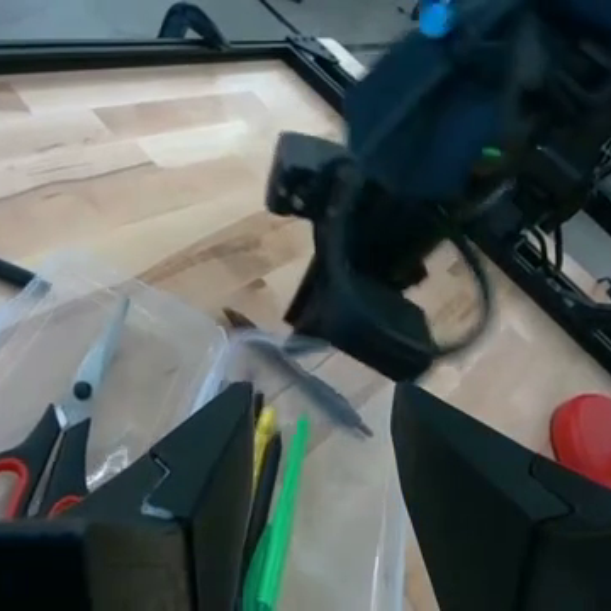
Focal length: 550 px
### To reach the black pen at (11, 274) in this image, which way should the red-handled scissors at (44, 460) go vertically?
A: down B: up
B

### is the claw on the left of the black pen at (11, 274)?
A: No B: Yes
A

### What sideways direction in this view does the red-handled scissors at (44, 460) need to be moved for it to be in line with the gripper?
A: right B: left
A

